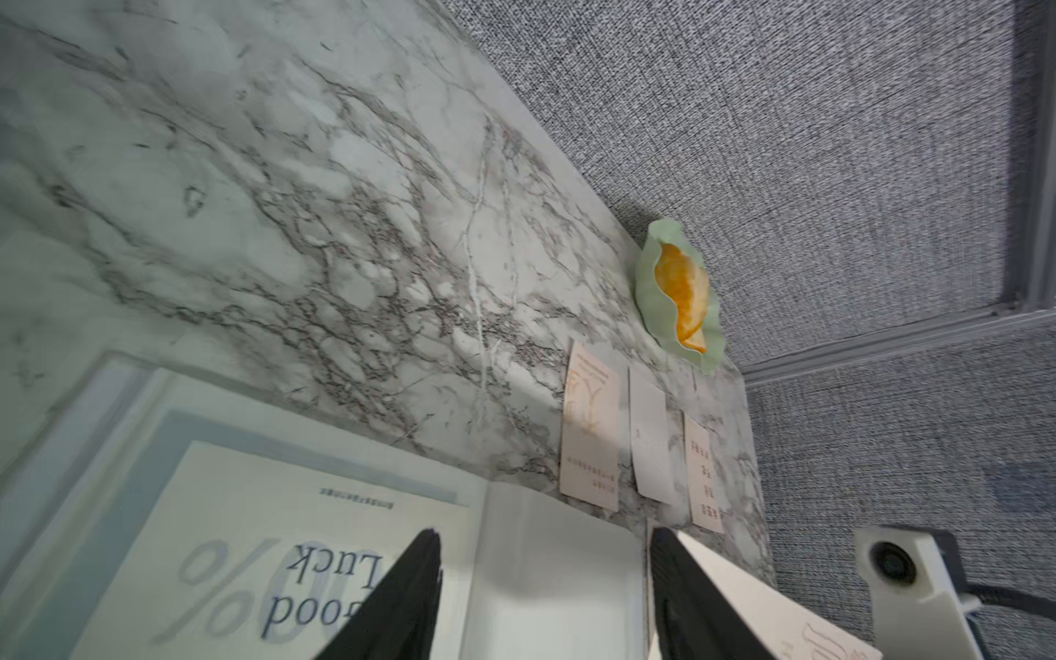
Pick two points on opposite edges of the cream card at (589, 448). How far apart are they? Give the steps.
Physical span: about 13.8 cm
Opposite edges: (588, 501), (593, 355)
Span in the image = sqrt((593 - 588)^2 + (501 - 355)^2) = 146 px
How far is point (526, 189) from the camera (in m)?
0.407
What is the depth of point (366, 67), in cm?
28.6
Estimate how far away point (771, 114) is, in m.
0.471
